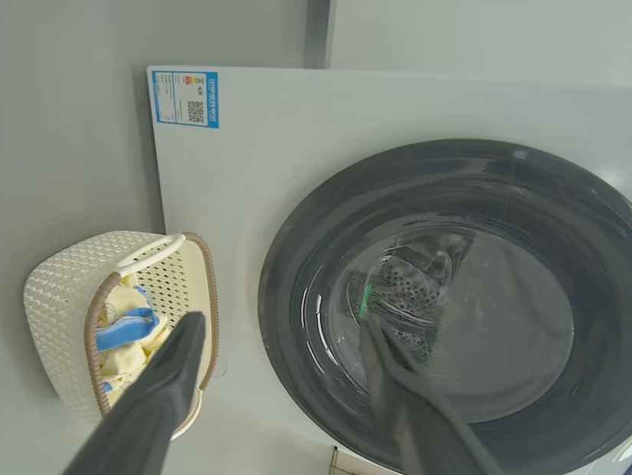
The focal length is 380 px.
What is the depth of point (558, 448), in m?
0.457
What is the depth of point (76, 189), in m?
0.473
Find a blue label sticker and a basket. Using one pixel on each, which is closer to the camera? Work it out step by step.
Blue label sticker: pixel (184, 89), depth ≈ 49.1 cm
Basket: pixel (71, 282), depth ≈ 40.3 cm
Depths: 40.3 < 49.1
Answer: basket
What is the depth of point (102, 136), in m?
0.494
